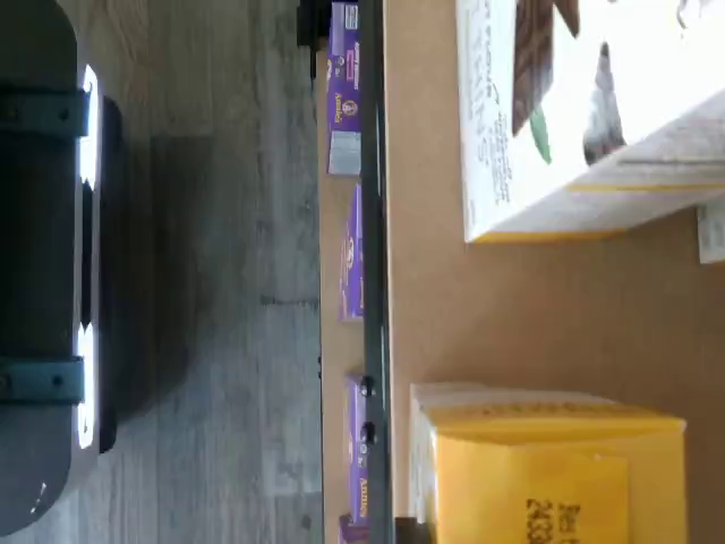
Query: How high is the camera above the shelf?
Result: About 25.5 centimeters
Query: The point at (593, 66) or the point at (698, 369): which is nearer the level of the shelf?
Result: The point at (698, 369)
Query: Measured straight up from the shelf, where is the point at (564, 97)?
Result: About 10.5 centimeters
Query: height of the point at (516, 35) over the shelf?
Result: About 7.8 centimeters
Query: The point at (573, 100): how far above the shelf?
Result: About 10.9 centimeters
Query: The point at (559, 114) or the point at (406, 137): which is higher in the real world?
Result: The point at (559, 114)
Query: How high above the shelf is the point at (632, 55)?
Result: About 13.7 centimeters
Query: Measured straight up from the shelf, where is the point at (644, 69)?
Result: About 14.0 centimeters
